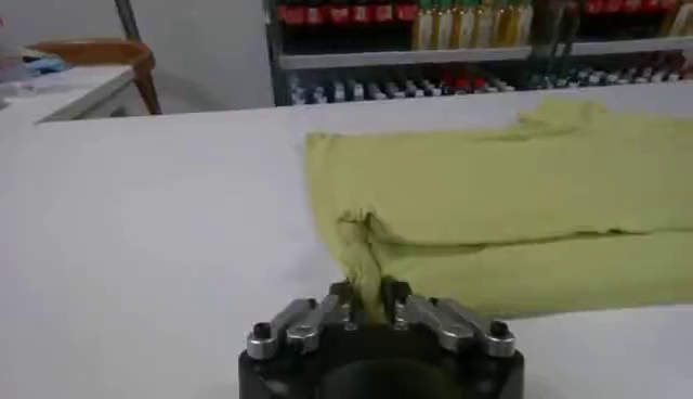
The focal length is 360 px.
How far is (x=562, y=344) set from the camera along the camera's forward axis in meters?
0.196

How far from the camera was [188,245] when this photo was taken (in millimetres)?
274

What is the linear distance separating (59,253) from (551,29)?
4.661ft

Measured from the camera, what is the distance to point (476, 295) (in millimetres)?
224

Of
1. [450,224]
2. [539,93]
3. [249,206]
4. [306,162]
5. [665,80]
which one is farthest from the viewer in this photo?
[665,80]

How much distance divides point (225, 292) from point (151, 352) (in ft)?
0.175

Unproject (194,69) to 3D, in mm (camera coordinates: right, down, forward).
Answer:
(-724, -632, 1678)

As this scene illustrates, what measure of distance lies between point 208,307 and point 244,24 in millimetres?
1664

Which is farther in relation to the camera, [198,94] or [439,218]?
[198,94]

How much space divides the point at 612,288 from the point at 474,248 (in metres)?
0.087

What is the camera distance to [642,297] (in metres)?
0.222

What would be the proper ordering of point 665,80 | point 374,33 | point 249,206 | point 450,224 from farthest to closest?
point 665,80 → point 374,33 → point 249,206 → point 450,224

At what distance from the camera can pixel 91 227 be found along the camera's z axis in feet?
0.975

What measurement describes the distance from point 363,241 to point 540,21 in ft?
4.345

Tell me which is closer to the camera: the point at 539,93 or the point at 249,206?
the point at 249,206

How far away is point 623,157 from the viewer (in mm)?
382

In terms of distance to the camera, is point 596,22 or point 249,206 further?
point 596,22

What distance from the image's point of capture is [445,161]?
38.2cm

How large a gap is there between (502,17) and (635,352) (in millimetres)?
1321

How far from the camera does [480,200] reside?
31.9 cm

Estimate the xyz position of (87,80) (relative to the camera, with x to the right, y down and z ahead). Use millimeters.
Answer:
(-527, -249, 716)

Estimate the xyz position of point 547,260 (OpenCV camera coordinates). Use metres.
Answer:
(0.140, 0.040, 0.248)

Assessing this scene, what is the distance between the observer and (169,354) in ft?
0.641
